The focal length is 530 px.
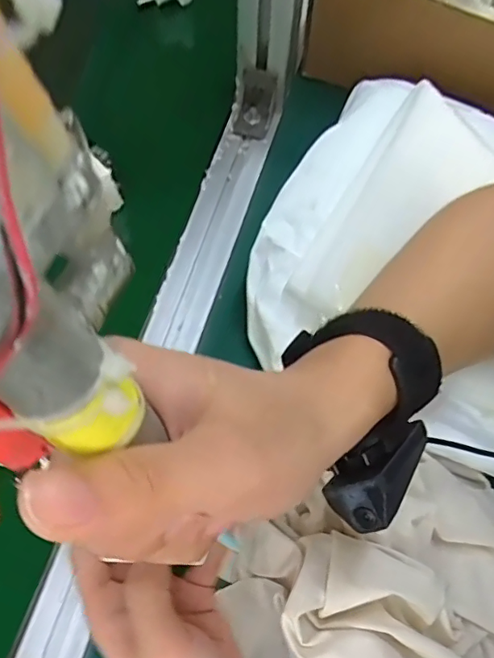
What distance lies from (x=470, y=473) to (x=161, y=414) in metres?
0.27

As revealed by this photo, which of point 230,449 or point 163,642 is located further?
point 163,642

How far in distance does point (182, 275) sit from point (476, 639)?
12.53 inches

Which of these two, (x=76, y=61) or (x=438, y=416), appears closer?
(x=438, y=416)

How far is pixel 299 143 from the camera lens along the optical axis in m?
0.53

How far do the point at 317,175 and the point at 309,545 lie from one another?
25.3 centimetres

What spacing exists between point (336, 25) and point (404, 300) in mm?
254

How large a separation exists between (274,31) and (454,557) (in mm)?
394

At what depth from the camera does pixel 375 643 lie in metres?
0.25

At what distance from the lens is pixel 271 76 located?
1.576 ft

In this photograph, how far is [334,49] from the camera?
1.625 feet

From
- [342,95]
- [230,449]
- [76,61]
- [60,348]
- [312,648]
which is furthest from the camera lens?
[76,61]

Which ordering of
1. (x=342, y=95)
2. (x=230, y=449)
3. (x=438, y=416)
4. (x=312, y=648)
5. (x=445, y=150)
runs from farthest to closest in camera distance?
(x=342, y=95), (x=445, y=150), (x=438, y=416), (x=312, y=648), (x=230, y=449)

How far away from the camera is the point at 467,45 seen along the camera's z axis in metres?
0.44

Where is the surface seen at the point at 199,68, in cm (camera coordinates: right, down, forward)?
(-5.5, -27.8, 69.0)

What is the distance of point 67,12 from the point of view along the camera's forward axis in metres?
0.71

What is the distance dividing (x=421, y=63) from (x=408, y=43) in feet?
0.06

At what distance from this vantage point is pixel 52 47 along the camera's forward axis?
72.8 cm

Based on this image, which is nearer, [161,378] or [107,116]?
[161,378]

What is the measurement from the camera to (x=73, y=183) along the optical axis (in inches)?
4.34

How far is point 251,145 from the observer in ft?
1.61

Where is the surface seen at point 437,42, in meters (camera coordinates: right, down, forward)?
(0.136, -0.196, 0.452)

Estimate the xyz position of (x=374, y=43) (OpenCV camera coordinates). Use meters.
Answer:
(0.096, -0.206, 0.476)
